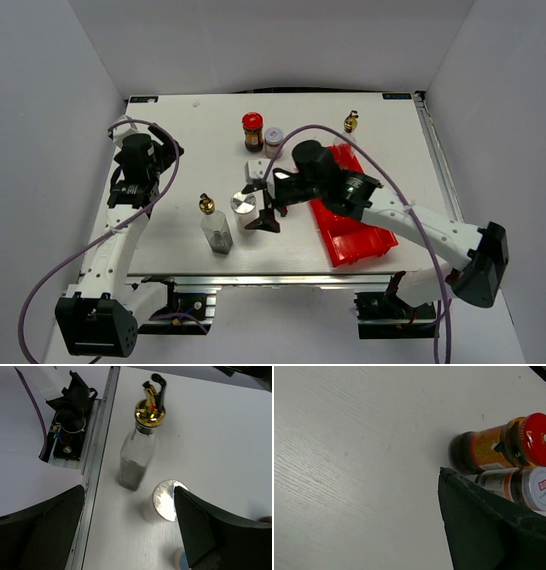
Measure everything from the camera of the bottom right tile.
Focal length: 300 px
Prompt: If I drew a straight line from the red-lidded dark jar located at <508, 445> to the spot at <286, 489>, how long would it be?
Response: approximately 272 mm

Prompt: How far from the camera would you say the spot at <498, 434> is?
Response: approximately 406 mm

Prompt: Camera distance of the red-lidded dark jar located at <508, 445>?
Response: approximately 391 mm

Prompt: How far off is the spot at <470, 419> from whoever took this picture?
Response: approximately 511 mm

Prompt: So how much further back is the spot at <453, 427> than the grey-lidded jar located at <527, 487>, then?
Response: approximately 65 mm

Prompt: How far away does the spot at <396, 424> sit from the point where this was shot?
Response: approximately 430 mm

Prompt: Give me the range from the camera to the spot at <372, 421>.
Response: approximately 409 mm

